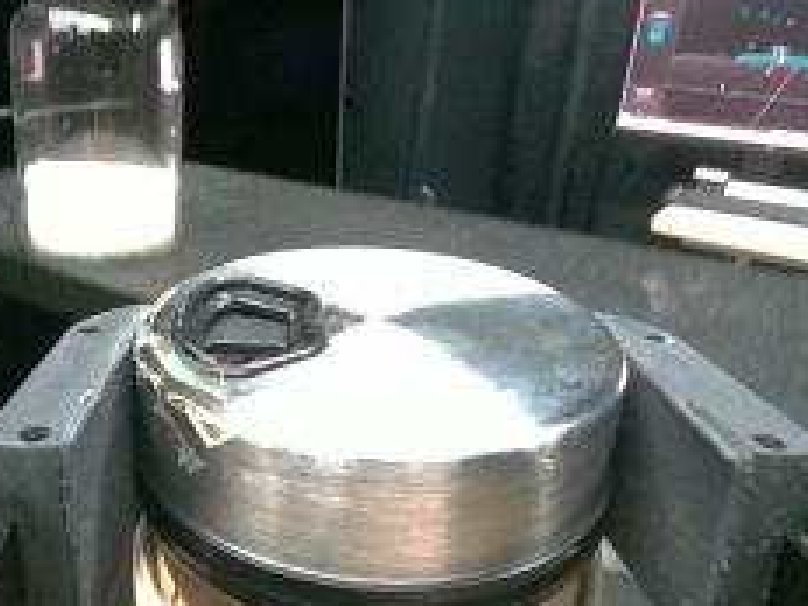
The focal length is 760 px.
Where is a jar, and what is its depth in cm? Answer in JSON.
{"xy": [92, 29], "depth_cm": 24.6}
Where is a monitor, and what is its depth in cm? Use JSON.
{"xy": [806, 54], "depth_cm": 179.6}
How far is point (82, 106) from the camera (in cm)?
25.2
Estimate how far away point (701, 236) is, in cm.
146.7
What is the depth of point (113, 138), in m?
0.256
